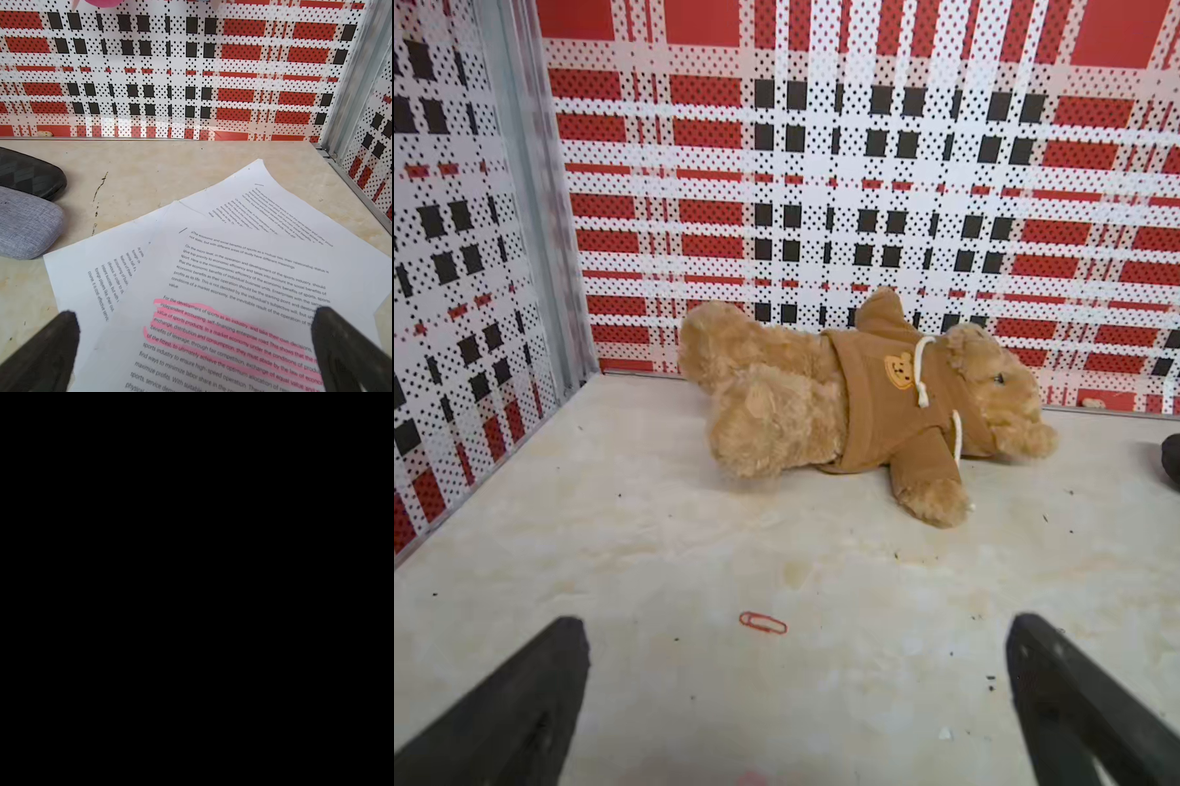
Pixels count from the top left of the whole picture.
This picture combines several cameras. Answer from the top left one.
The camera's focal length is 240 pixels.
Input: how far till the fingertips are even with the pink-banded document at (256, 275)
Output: ~122 mm
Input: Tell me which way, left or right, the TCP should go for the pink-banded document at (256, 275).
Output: Right
